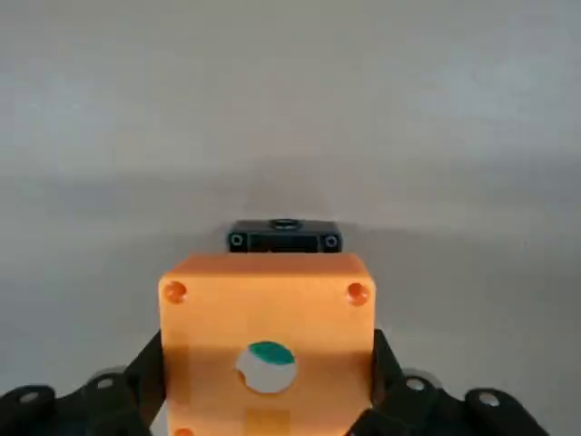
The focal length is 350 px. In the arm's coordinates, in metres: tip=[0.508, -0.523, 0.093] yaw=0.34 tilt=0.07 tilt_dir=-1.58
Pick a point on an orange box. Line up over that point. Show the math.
Orange box: at (310, 303)
Spot straight below the gripper: (273, 337)
Offset right in the picture ≈ 0.016 m
Offset up in the picture ≈ 0.028 m
Picture right, in the arm's axes = (cos(yaw), sin(yaw)) = (cos(0.34), sin(0.34)) = (0.943, 0.333)
Picture up, in the arm's axes = (-sin(yaw), cos(yaw)) = (-0.333, 0.943)
Move = offset right × picture right + offset up × picture up = 0.016 × (0.943, 0.333) + 0.028 × (-0.333, 0.943) = (0.006, 0.032) m
Target = tip + move = (0.508, -0.523) + (0.006, 0.032) = (0.514, -0.491) m
Distance to move = √(0.006² + 0.032²) = 0.033 m
Lined up before moving (within 0.02 m)? 0.033 ≥ 0.02, so no
